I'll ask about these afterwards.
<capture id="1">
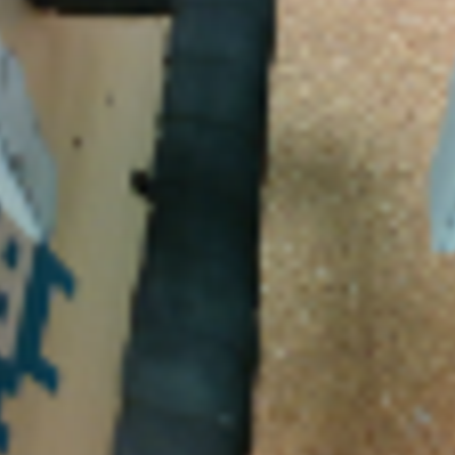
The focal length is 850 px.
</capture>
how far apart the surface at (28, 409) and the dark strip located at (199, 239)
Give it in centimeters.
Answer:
Approximately 8.8 cm
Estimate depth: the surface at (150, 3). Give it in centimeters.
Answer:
Approximately 25.2 cm
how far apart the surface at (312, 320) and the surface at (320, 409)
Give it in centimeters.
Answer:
Approximately 3.4 cm
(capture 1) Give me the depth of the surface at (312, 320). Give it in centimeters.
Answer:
Approximately 32.9 cm
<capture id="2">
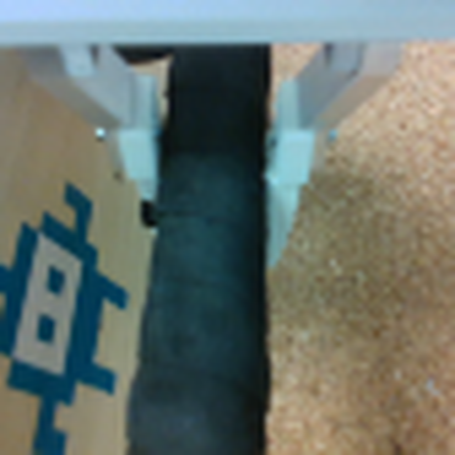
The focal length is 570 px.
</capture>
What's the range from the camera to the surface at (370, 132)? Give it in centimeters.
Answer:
Approximately 28.4 cm
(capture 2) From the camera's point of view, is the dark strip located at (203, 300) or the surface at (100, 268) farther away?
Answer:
The surface at (100, 268)
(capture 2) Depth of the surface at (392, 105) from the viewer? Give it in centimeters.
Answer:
Approximately 28.6 cm
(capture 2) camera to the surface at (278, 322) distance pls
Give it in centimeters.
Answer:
Approximately 26.0 cm
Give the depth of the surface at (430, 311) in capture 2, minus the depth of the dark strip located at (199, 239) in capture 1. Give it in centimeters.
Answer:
4.7 cm
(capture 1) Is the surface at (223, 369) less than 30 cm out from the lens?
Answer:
Yep
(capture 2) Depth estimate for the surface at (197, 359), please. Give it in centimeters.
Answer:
Approximately 12.1 cm
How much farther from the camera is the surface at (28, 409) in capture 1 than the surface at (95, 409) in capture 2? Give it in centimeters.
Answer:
5.1 cm
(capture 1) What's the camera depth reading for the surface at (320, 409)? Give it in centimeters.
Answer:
Approximately 31.3 cm
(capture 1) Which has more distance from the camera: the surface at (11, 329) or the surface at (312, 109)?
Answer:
The surface at (312, 109)
